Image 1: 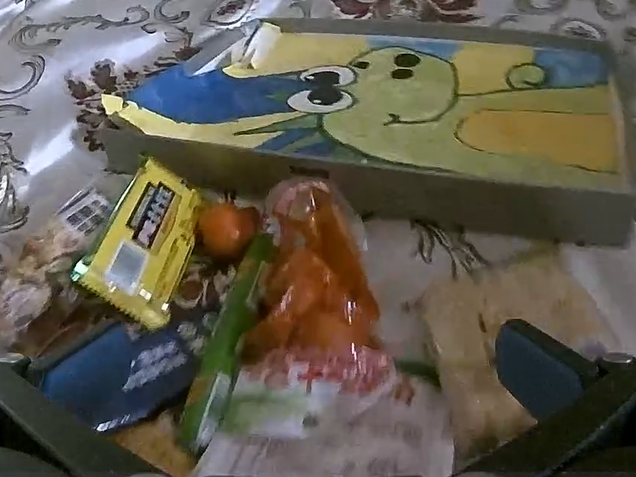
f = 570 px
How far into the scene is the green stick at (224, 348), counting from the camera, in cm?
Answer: 25.6 centimeters
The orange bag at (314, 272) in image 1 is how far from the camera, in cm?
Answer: 26.8 centimeters
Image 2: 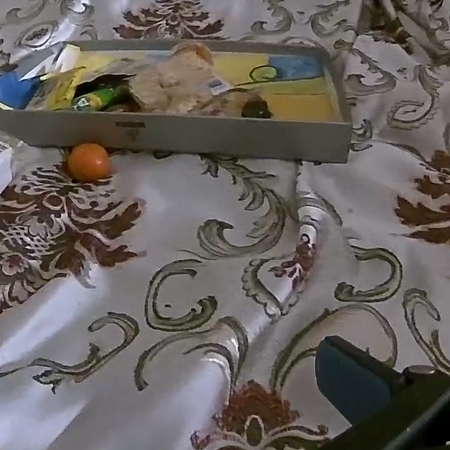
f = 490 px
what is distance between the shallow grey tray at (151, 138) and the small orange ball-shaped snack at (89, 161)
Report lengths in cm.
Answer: 5.6 centimeters
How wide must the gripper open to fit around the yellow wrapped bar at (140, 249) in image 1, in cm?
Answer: 5.0 centimeters
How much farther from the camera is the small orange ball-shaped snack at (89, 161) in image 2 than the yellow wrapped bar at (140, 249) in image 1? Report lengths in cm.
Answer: 11.2 centimeters
